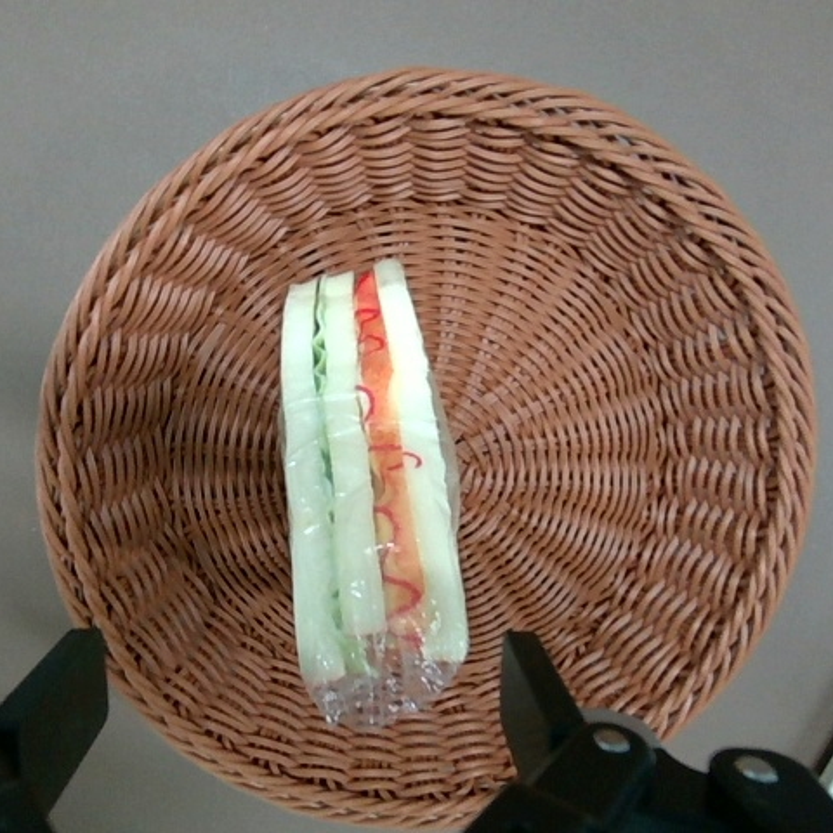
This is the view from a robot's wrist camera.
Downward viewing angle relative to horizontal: 77°
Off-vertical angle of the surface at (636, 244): 24°
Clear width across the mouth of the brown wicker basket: 27.0 cm
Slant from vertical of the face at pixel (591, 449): 85°
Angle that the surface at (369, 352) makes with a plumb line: 47°
